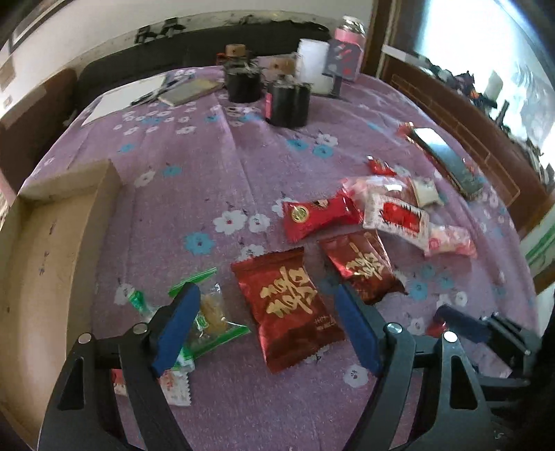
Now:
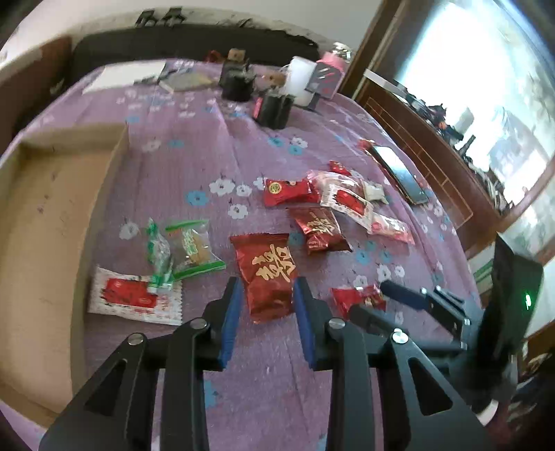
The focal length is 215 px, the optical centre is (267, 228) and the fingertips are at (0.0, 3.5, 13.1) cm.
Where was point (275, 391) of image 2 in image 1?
out of view
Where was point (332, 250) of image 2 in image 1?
[382, 298]
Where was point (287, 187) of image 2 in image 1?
[316, 211]
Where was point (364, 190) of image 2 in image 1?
[415, 192]
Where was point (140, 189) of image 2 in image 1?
[133, 239]
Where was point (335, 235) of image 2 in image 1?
[384, 277]
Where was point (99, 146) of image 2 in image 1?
[86, 190]
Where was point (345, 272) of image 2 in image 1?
[398, 318]
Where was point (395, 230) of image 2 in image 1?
[457, 243]
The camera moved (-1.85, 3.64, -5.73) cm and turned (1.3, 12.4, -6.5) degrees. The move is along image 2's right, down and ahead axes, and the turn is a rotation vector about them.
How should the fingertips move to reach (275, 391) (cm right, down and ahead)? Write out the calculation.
Match in image 1: out of view, so can't triangulate
Depth by eye ≈ 12.3 cm
Right of the camera ≈ 0.6 cm
Down from the camera ≈ 11.9 cm
Offset = (right, down, depth) - fingertips = (0.6, 11.9, 12.3) - (0.0, 3.5, 13.1) = (0.6, 8.4, -0.8) cm
Would the fingertips close on that exact spot? no
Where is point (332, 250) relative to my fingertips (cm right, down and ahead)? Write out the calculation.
Match in image 1: (382, 298)
Lens distortion: too large to triangulate
Depth by eye ≈ 19.8 cm
Right of the camera ≈ 6.2 cm
Down from the camera ≈ 2.2 cm
Offset = (right, down, depth) - fingertips = (6.2, 2.2, 19.8) - (0.0, 3.5, 13.1) = (6.2, -1.3, 6.7) cm
Would the fingertips close on that exact spot? no
